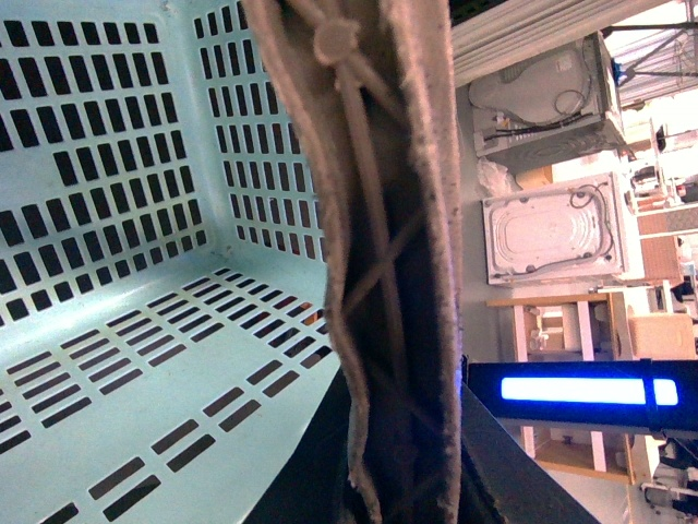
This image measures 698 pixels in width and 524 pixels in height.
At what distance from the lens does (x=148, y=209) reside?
32.0 centimetres

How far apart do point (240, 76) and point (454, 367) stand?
281mm

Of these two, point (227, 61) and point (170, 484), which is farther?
point (227, 61)

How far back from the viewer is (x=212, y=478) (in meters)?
0.20

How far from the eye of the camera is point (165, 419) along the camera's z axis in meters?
0.23

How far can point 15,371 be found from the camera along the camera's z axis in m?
0.27

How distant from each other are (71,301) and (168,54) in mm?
184

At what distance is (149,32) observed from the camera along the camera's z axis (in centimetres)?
29.0

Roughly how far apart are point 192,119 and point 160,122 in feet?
0.07

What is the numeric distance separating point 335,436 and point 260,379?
0.618 feet

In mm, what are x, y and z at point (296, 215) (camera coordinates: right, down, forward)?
(-37, -37, 309)

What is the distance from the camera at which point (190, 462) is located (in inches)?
8.16

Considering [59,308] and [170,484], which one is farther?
[59,308]

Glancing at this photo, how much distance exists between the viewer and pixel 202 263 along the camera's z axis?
35.9 centimetres

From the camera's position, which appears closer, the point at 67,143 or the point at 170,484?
the point at 170,484

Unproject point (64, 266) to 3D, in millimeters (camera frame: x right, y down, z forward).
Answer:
(-190, 0, 289)

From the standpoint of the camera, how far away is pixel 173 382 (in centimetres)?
25.2

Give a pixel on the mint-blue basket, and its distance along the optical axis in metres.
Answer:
(121, 360), 0.269 metres
